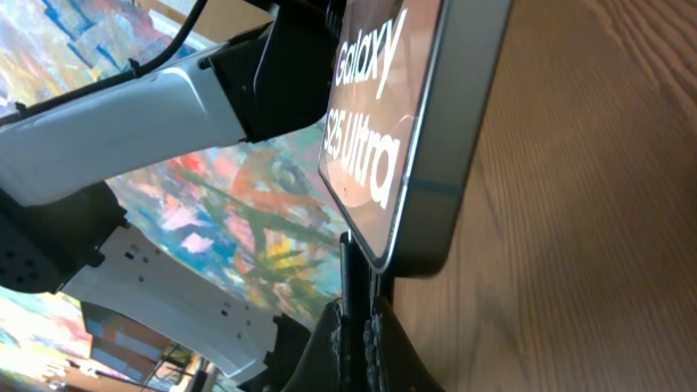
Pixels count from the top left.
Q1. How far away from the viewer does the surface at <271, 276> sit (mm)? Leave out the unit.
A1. 1429

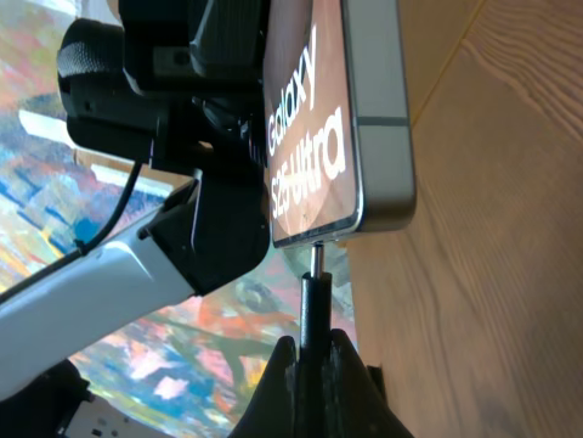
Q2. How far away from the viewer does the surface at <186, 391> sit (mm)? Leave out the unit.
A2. 1327

